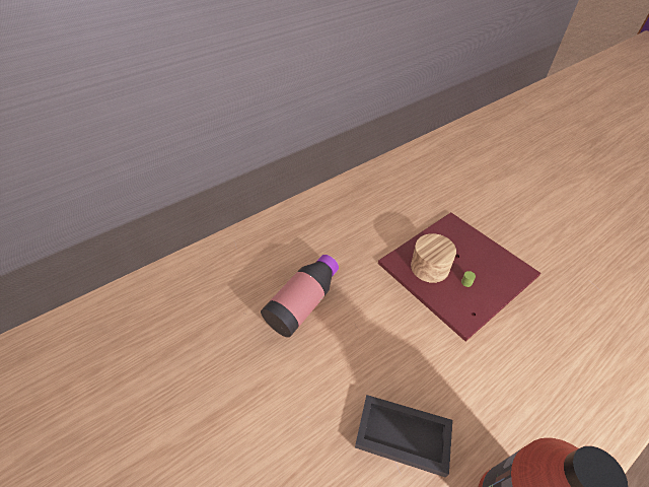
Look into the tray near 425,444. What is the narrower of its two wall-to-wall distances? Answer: 3.6 cm.
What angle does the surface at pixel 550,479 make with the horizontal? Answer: 59°.
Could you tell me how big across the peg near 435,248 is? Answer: 5.3 cm.
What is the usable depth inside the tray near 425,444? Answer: 0.9 cm.
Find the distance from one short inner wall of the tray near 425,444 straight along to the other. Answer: 7.6 cm.
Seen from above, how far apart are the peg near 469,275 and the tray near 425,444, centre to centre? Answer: 21.8 cm.
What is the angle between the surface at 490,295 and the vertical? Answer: 90°.
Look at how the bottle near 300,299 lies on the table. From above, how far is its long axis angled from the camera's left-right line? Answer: 54°.
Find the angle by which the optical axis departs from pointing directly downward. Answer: 42°.
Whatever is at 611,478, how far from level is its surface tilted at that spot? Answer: 0°.
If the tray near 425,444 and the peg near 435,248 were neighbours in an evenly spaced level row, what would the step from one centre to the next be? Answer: 22.5 cm.
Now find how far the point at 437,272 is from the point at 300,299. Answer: 18.4 cm.
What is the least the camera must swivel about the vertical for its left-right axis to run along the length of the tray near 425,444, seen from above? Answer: 17°.
